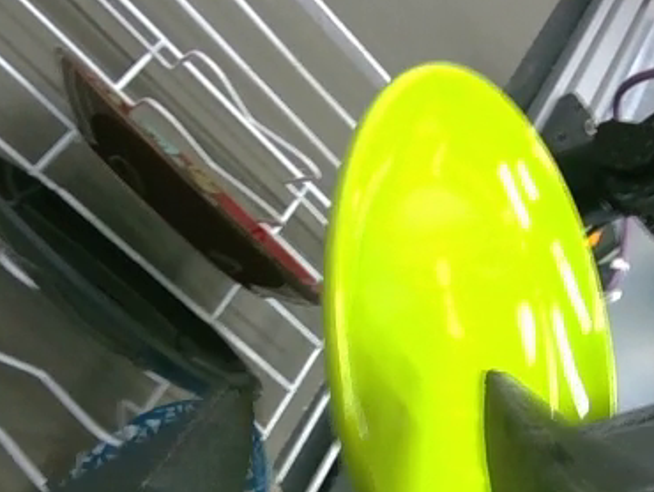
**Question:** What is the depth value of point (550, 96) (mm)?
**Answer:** 591

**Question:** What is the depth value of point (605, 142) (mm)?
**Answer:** 469

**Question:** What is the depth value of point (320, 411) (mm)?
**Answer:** 418

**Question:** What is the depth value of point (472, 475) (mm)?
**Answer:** 182

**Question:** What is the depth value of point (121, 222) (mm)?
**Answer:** 368

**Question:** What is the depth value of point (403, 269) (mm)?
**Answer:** 181

